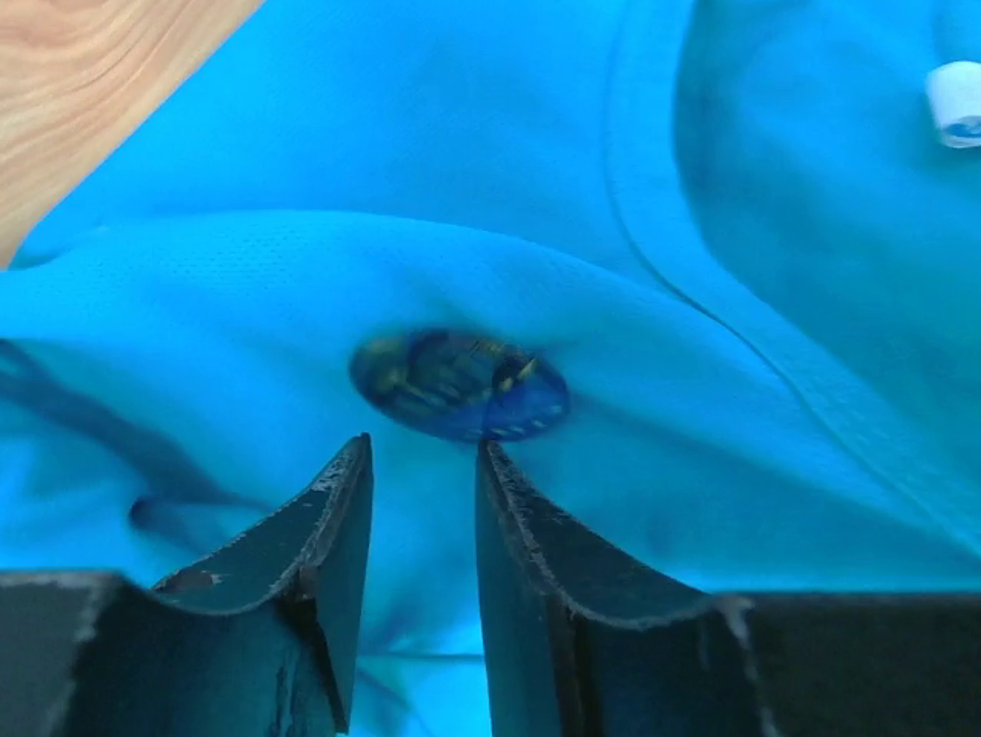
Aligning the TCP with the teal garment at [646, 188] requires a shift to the right.
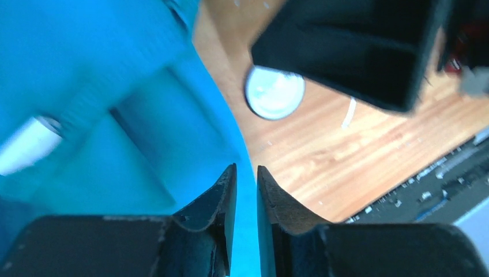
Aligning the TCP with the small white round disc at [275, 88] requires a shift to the right.
